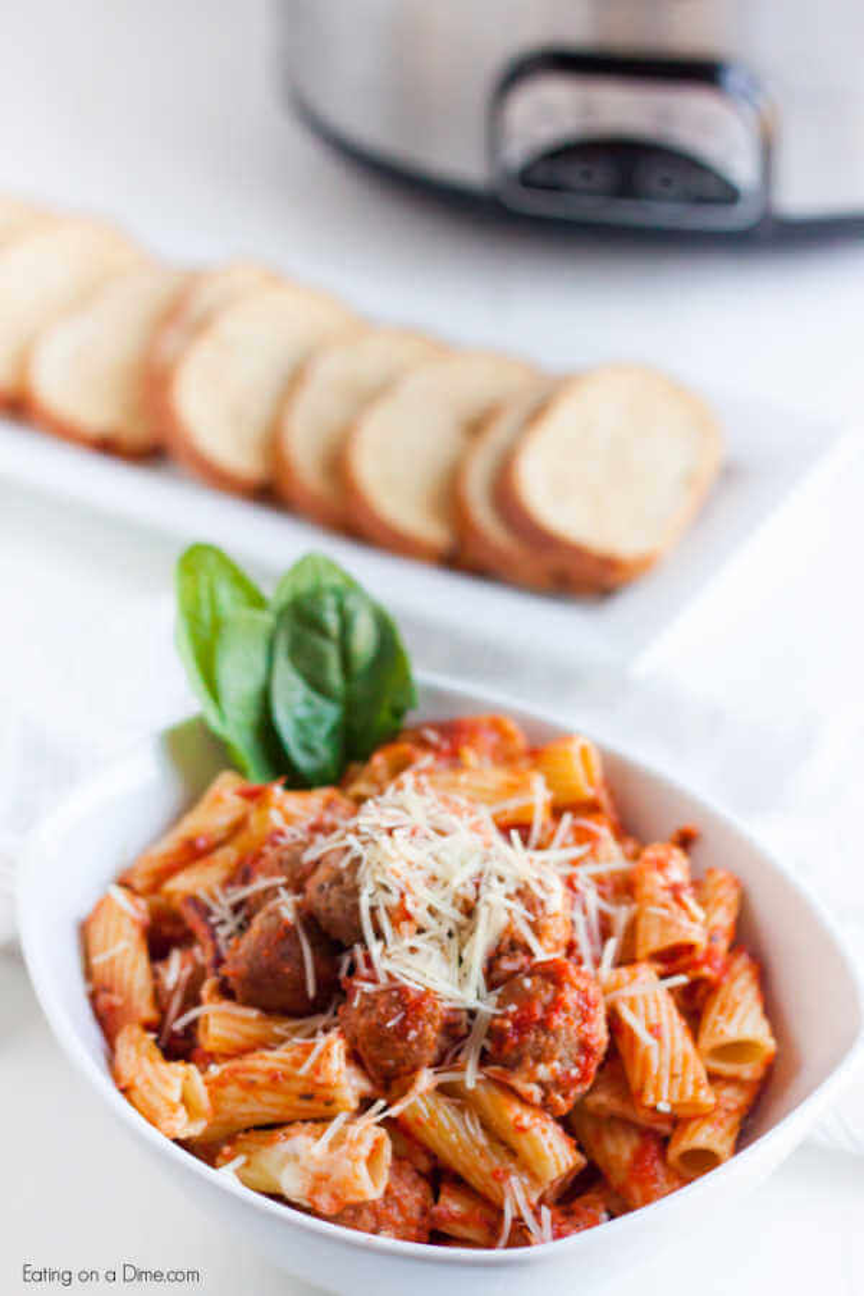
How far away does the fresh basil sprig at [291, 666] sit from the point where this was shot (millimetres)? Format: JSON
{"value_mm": 597}
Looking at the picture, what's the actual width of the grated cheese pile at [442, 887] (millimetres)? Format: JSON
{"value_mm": 49}
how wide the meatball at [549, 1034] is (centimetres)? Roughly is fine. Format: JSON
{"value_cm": 3}
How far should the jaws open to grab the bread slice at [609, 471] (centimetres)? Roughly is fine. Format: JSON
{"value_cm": 6}
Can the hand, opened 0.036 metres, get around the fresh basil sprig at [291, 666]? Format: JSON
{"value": false}
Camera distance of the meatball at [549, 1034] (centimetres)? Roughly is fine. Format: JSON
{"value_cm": 49}
